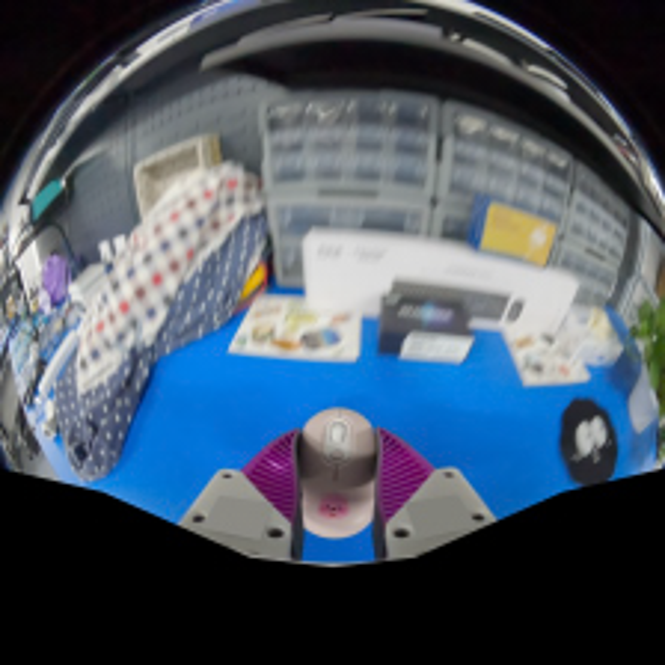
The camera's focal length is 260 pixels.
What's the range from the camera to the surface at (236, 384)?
about 355 mm
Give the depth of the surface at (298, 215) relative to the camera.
about 424 mm
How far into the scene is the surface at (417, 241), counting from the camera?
about 382 mm
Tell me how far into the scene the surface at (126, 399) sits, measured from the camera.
about 295 mm
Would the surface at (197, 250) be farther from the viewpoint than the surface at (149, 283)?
yes
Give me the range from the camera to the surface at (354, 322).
about 451 mm
